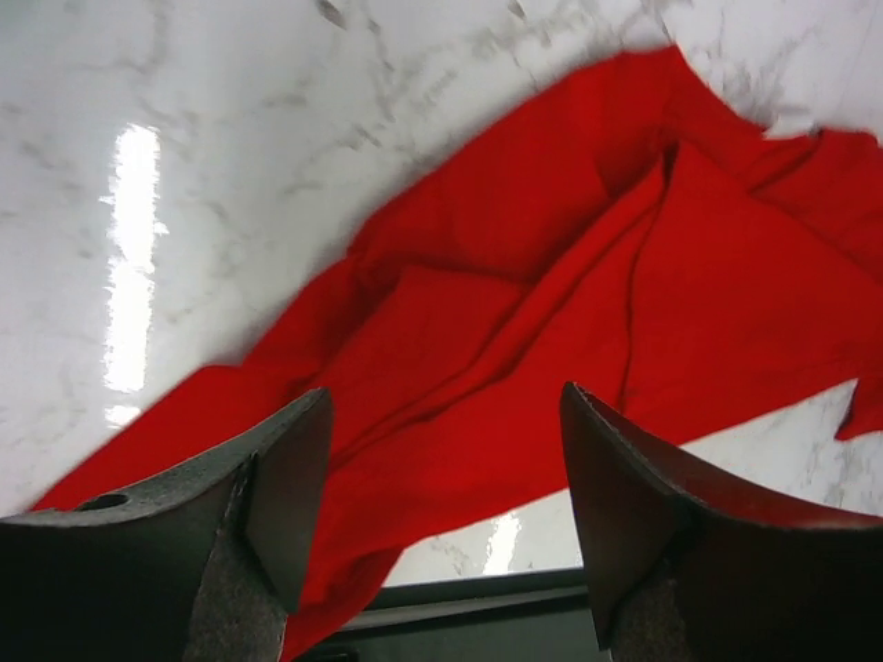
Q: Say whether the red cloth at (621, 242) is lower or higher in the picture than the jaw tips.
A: higher
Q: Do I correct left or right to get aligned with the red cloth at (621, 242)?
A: right
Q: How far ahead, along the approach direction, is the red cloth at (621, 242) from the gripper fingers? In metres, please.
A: 0.129 metres
